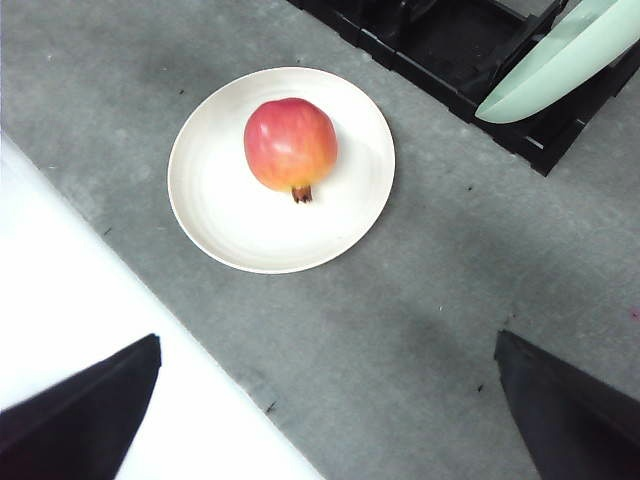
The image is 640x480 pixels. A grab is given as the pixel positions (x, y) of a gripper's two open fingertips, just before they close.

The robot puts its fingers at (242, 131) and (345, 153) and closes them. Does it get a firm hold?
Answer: Yes

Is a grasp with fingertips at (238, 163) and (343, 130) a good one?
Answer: Yes

